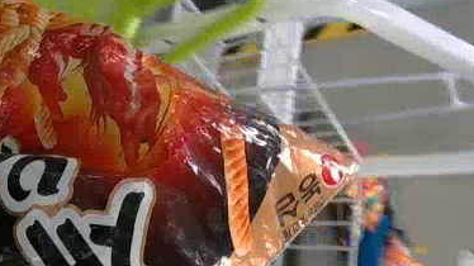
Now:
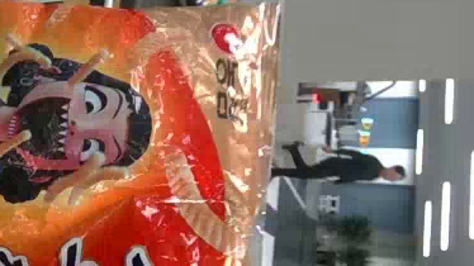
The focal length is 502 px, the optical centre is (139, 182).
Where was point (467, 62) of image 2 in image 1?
out of view
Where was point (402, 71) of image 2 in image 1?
out of view
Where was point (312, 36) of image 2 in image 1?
[461, 214]
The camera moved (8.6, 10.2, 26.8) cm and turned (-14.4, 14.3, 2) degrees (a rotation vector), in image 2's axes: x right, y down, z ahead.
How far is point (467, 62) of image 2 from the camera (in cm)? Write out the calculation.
In image 1: out of view, so can't triangulate
Depth ≈ 164.3 cm
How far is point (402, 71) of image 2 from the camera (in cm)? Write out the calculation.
In image 1: out of view, so can't triangulate
Depth ≈ 175.9 cm
